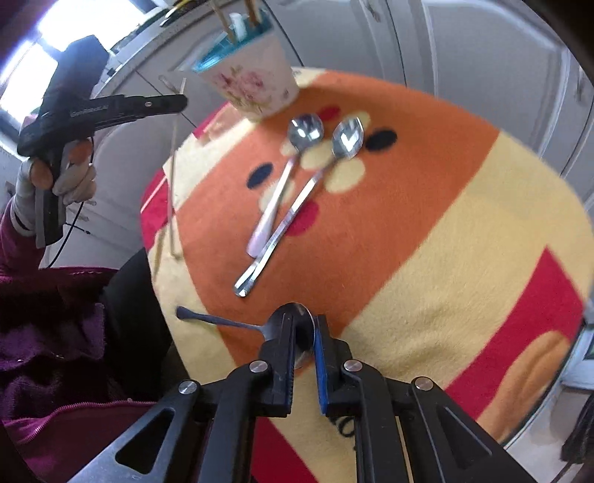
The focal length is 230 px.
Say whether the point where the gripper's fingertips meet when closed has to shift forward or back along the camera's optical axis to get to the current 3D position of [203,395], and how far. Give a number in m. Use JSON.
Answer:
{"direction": "back", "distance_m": 0.062}

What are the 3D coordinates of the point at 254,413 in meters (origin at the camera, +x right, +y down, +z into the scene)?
(-0.015, 0.052, 0.066)

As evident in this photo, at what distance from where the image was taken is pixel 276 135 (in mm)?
242

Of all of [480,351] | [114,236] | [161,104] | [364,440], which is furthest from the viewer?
[114,236]

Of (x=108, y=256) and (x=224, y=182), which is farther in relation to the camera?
(x=108, y=256)

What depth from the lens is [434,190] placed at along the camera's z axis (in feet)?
0.488

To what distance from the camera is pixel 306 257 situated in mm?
175

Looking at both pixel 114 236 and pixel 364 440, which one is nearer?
pixel 364 440

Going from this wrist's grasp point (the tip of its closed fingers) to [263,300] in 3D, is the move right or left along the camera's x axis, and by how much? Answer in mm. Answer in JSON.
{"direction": "left", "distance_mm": 29}

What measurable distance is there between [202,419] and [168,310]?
0.191 m

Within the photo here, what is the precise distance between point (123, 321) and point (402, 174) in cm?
39.4

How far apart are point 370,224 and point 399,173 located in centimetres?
5.4

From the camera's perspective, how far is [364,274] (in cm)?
15.3

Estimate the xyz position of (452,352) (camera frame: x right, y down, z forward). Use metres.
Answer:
(0.097, 0.056, 0.112)

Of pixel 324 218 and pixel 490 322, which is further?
pixel 324 218

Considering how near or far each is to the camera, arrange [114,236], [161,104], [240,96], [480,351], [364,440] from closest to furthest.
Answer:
[364,440]
[480,351]
[161,104]
[240,96]
[114,236]

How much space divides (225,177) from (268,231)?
0.114m

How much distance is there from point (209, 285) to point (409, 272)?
0.173 m

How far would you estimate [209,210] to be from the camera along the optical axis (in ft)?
0.795

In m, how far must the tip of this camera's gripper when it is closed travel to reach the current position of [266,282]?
0.062

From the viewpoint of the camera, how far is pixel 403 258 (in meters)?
0.145

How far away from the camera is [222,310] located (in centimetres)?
19.1

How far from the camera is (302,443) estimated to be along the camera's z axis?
0.128 metres

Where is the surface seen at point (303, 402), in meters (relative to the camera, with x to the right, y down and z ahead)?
(0.003, 0.097, 0.139)

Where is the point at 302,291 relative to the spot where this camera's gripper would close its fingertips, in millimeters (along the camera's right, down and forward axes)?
(1, -16, 38)

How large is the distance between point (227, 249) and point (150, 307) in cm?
19.0

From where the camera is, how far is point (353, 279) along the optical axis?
0.508ft
